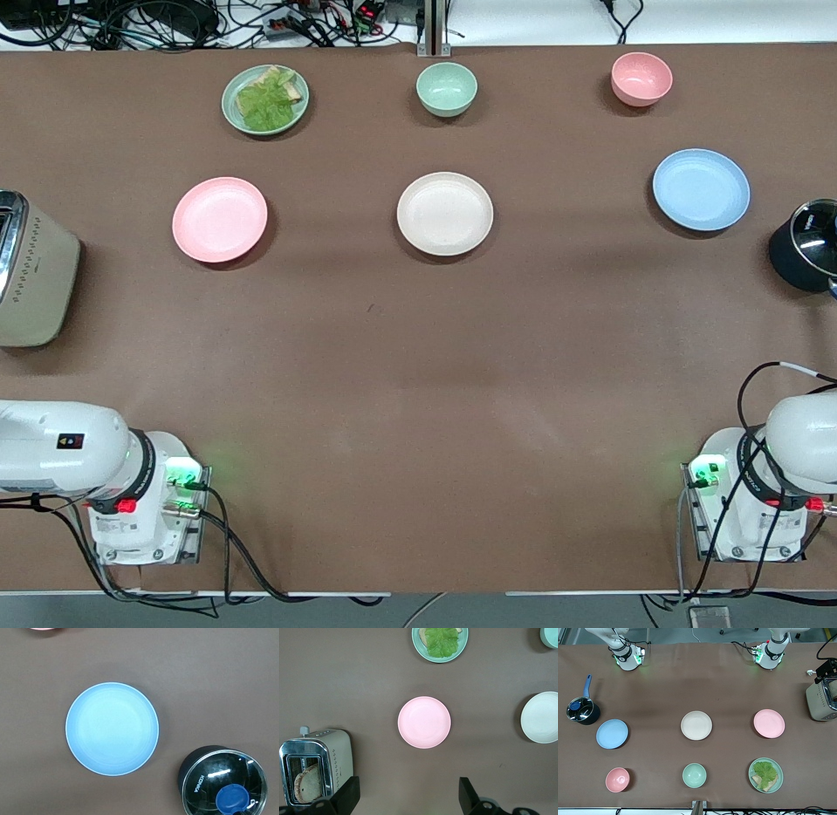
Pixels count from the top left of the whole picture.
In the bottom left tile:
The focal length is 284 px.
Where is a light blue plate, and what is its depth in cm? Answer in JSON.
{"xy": [112, 728], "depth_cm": 62.8}
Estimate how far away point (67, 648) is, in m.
0.605
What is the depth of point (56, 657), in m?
0.608
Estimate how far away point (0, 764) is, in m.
0.636
